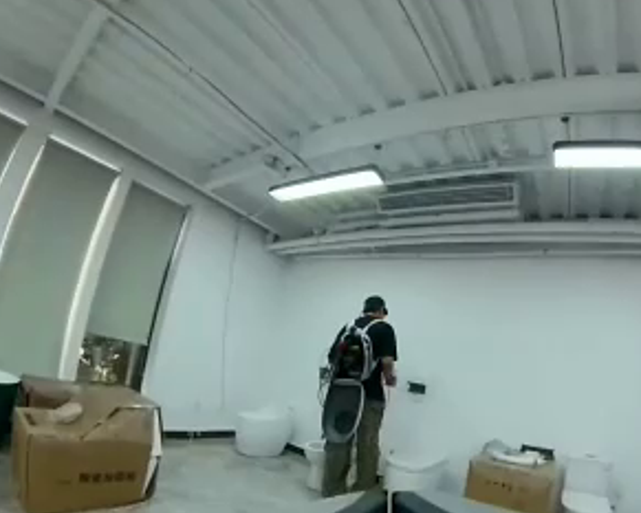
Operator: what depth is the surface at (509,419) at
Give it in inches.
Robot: It's 93.3 inches away.
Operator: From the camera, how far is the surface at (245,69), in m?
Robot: 2.300 meters or so.
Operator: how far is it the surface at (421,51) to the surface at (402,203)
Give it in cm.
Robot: Around 143.4 centimeters, point to point.
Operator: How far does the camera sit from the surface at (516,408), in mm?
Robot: Approximately 2376 millimeters.
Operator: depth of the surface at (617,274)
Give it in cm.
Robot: Depth: 229.0 centimeters.
